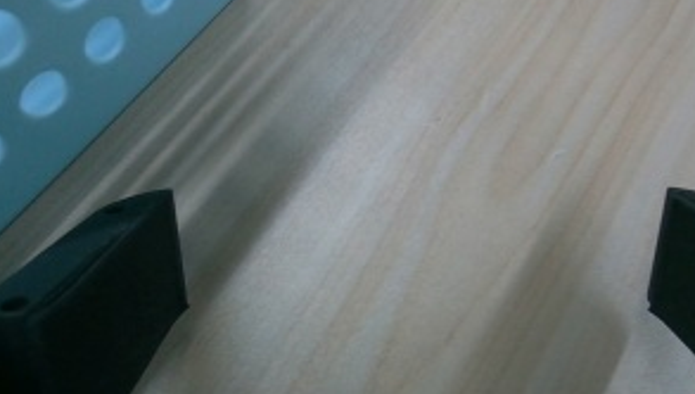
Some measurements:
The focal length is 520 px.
Q: What distance is the light blue plastic basket at (x=15, y=62) from the camera at?
a) 8.4 centimetres b) 12.9 centimetres
A: a)
Q: Could you estimate how far the surface at (x=257, y=219) is from the camera?
a) 10.9 centimetres b) 7.5 centimetres c) 5.1 centimetres d) 3.5 centimetres
A: a)
Q: Quick one: depth of the surface at (x=288, y=89)?
a) 20.3 centimetres b) 12.1 centimetres
A: b)
Q: Say how far the light blue plastic basket at (x=15, y=62) is from the surface at (x=456, y=39).
a) 9.4 centimetres b) 5.0 centimetres
A: a)
Q: Between the surface at (x=257, y=380) and the surface at (x=456, y=39), what's closest to the camera?
a) the surface at (x=257, y=380) b) the surface at (x=456, y=39)
A: a)
Q: Depth estimate for the surface at (x=207, y=290), please.
a) 10.3 centimetres b) 5.2 centimetres
A: a)
